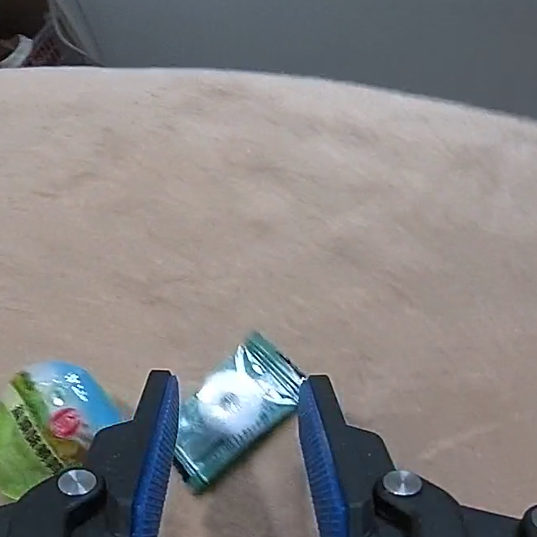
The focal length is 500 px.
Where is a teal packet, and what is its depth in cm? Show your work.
Pixel: (238, 423)
Opposite edges: (202, 384), (257, 442)
Apparent span = √((257 − 202)² + (442 − 384)²) = 80 px
Actual span ≈ 2.3 cm
Distance = focal length × actual span / apparent span = 500 × 2.3 / 80 = 14.4 cm
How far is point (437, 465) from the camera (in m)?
0.120
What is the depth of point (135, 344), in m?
0.158
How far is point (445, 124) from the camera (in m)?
0.163
